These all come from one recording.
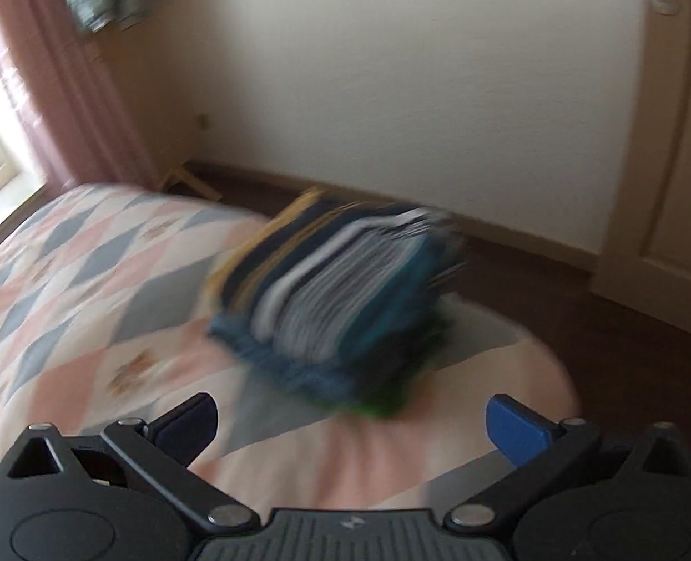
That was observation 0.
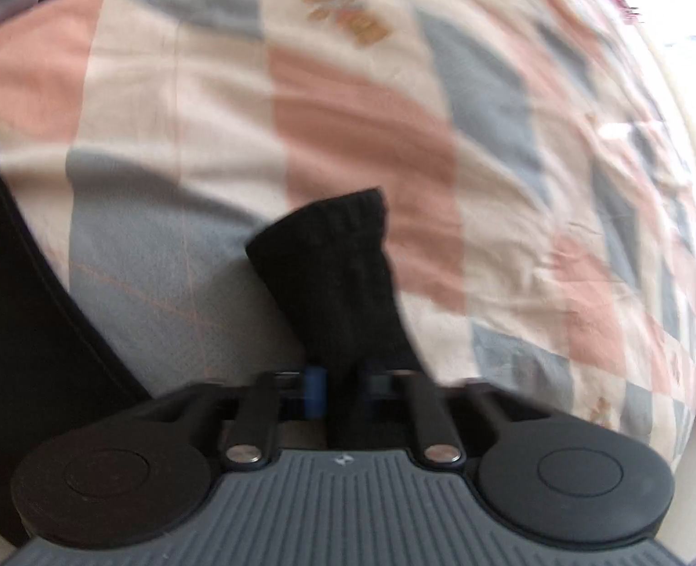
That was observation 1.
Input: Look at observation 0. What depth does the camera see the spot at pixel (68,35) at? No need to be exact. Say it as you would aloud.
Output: One hundred twenty-seven centimetres
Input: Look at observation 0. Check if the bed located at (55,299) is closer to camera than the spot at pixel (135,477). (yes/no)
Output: No
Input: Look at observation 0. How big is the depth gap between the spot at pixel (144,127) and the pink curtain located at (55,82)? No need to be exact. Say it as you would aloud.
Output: Fifty centimetres
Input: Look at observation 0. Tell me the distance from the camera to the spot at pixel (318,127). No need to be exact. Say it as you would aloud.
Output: One hundred fifty-five centimetres
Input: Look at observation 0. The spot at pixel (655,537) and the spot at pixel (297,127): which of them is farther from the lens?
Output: The spot at pixel (297,127)
